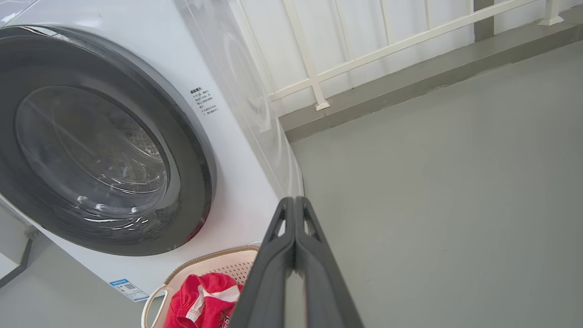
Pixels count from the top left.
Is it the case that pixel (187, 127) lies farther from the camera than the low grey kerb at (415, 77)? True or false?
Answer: false
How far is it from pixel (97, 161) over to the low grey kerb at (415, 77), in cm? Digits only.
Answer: 126.4
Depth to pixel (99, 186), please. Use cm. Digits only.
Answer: 54.4
